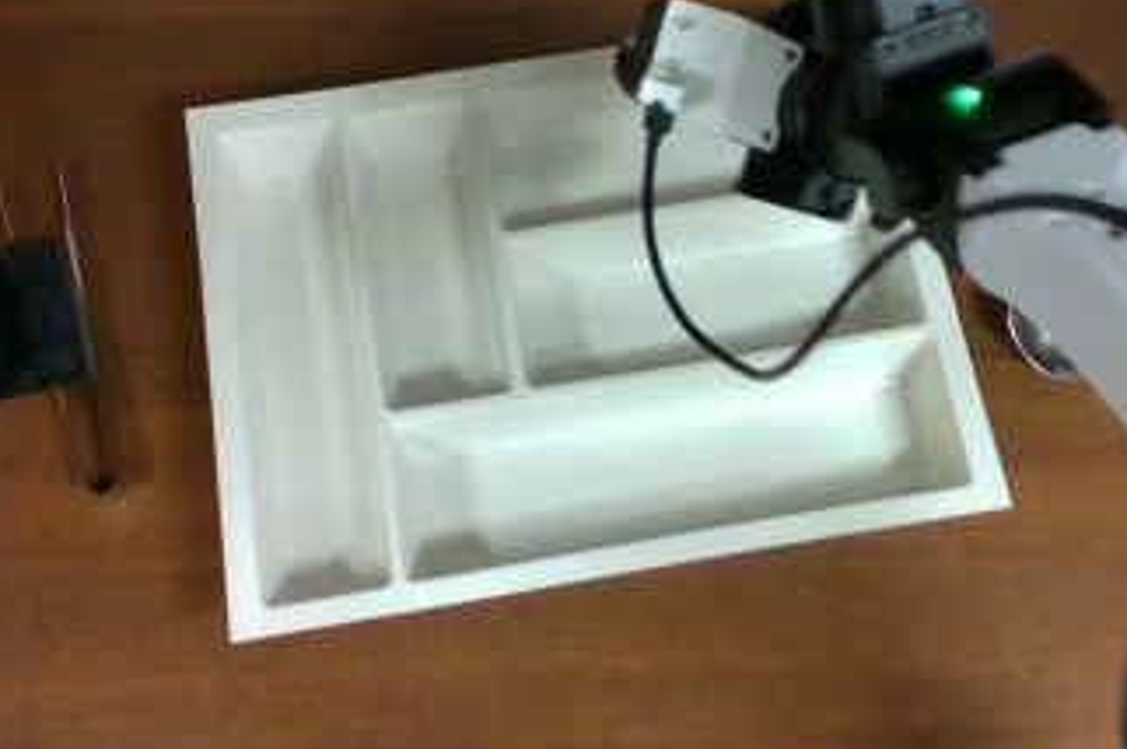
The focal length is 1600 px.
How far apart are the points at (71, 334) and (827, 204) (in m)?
0.361
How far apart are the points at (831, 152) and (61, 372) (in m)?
0.360
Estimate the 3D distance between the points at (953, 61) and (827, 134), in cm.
8.2
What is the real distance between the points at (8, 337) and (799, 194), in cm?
37.1
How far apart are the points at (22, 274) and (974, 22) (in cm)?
42.8
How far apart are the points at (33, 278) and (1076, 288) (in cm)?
44.9
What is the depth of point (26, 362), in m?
0.690
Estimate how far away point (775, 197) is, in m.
0.778
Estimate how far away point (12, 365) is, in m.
0.689
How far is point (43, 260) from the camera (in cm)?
71.6
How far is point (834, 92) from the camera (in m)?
0.728
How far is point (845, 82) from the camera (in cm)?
71.4
